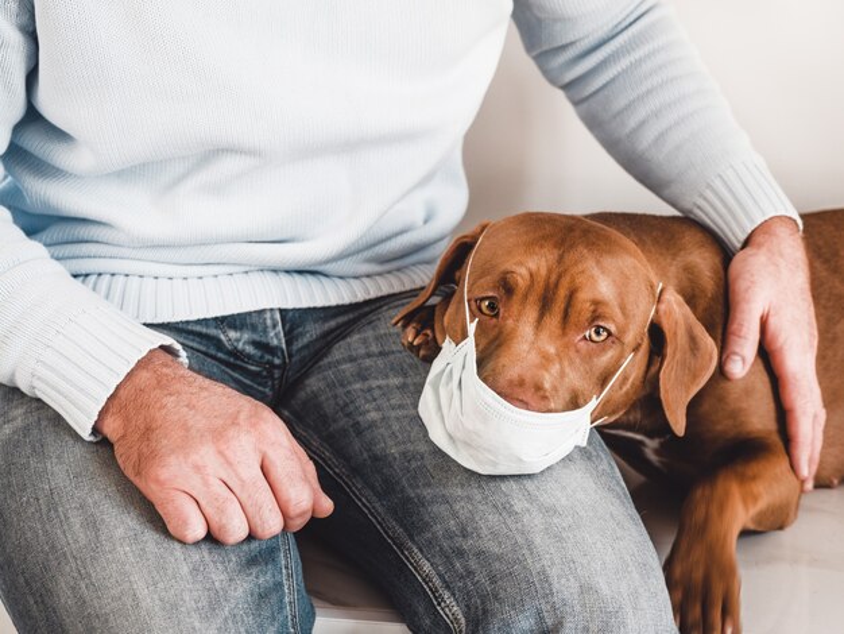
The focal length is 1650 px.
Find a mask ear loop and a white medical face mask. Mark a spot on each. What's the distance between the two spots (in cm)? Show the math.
Mask ear loop: at (626, 360), depth ≈ 128.5 cm
White medical face mask: at (495, 417), depth ≈ 118.2 cm
Difference in the image plane ≈ 11.3 cm
Depth difference = 128.5 - 118.2 = 10.3 cm
Distance = √(difference in the image plane² + depth difference²) = √(11.3² + 10.3²) = 15.3 cm
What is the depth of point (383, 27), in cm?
130.1
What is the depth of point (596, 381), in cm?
127.1
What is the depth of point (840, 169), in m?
1.667
